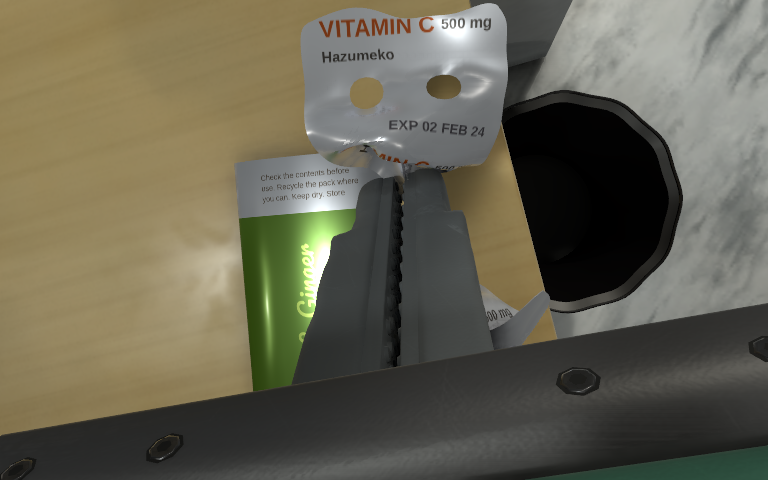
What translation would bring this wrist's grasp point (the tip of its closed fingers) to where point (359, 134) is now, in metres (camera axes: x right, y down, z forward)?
(-0.014, -0.020, -0.022)

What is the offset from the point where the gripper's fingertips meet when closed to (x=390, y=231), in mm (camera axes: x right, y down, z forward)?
(-6, 8, -41)

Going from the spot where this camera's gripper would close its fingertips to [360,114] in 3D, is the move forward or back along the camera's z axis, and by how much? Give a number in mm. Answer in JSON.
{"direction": "back", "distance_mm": 19}

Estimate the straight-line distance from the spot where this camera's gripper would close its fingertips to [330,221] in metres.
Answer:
0.078

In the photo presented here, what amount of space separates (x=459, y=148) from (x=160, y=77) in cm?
17.6

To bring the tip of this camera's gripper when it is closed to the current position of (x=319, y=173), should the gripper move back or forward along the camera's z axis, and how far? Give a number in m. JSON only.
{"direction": "forward", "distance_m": 0.071}

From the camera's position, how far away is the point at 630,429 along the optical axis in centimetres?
5.9

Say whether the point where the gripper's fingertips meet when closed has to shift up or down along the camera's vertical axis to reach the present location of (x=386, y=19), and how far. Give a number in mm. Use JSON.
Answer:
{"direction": "up", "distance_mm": 52}

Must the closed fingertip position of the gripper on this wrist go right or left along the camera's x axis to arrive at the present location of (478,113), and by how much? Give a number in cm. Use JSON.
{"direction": "right", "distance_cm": 1.9}

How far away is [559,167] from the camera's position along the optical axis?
978 mm

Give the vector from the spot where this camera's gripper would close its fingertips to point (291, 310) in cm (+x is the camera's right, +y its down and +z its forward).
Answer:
(-4.8, 4.1, 7.6)

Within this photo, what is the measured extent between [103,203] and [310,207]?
10.7cm

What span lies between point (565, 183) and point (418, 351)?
93.4cm

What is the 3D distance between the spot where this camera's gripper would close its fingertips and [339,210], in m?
0.076

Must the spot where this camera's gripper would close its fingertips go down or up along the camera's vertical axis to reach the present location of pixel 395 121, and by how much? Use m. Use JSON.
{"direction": "up", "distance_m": 0.023}

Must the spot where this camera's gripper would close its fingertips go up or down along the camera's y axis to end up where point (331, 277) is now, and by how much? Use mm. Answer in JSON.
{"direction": "down", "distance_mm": 18}

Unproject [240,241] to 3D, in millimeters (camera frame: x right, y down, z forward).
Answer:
(-67, 1, 276)

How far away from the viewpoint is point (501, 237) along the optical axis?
260 mm

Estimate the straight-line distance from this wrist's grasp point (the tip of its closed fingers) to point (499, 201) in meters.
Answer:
0.086

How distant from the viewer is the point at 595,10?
0.969 m
